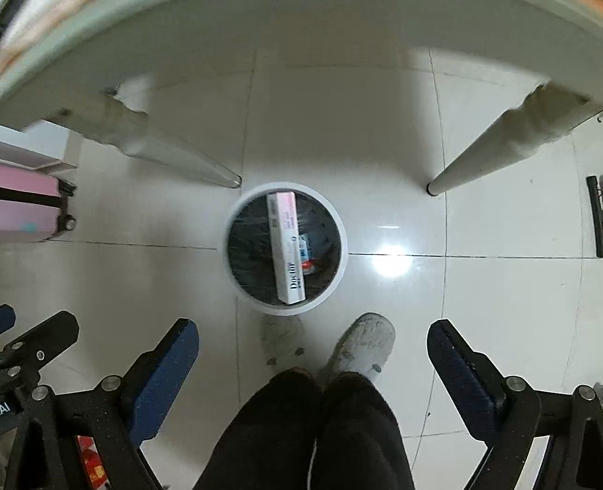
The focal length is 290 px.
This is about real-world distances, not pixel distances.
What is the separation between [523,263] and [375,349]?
520 mm

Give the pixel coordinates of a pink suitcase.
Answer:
(17, 203)

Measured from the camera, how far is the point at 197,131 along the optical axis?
2.706 ft

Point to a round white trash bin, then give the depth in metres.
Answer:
(239, 283), 0.554 metres

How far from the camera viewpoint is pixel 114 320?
0.871m

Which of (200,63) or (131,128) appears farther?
(200,63)

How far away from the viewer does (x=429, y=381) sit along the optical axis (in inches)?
28.62

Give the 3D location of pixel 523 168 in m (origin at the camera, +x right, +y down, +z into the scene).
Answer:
(0.686, -0.236, 0.682)

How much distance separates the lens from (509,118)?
28.4 centimetres

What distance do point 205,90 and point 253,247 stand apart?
1.901ft

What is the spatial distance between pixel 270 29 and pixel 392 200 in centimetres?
71.9

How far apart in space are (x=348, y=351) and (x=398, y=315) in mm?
168

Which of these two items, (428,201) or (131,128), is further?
(428,201)

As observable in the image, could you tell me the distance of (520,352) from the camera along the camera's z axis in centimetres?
68.3

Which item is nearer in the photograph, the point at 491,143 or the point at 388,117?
the point at 491,143

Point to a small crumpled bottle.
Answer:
[305,253]

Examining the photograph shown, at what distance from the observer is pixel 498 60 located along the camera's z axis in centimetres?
67.6

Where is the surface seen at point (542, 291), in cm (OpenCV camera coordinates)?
(75.6, 15.1, 67.2)

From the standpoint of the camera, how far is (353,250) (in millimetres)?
759

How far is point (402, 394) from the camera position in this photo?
29.06 inches
